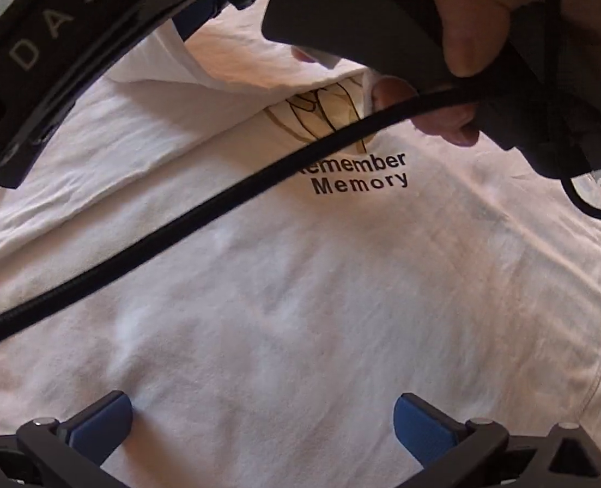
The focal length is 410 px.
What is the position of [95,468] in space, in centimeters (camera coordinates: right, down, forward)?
(-4.0, 4.3, 6.4)

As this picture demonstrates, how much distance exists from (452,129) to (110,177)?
0.148 meters

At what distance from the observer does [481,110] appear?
0.119m

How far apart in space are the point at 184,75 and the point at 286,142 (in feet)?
0.215

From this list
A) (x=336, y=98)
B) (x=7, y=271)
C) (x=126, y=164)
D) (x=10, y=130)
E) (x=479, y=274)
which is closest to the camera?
(x=10, y=130)

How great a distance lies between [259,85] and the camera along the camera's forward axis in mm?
225

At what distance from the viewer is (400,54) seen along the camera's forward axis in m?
0.111

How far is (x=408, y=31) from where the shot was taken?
103mm

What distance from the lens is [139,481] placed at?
12.2cm

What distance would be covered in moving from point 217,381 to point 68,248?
0.087m

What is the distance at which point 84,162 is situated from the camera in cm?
17.6

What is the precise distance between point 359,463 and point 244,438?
5.1cm

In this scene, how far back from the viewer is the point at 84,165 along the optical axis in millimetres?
176

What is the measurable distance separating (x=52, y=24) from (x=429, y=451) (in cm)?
14.5

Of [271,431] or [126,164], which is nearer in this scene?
[271,431]

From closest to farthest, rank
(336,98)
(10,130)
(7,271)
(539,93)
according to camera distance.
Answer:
(10,130) < (539,93) < (7,271) < (336,98)

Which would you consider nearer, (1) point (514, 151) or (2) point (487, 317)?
(2) point (487, 317)

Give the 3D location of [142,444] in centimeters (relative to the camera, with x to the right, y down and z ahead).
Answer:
(-5.8, 7.3, 12.9)

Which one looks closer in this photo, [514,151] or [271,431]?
[271,431]

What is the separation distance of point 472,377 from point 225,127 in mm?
180

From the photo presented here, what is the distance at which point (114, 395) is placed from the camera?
120 mm

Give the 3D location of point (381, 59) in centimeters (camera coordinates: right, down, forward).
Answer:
(2.6, -5.8, 11.6)

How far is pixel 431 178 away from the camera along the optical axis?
0.234 metres
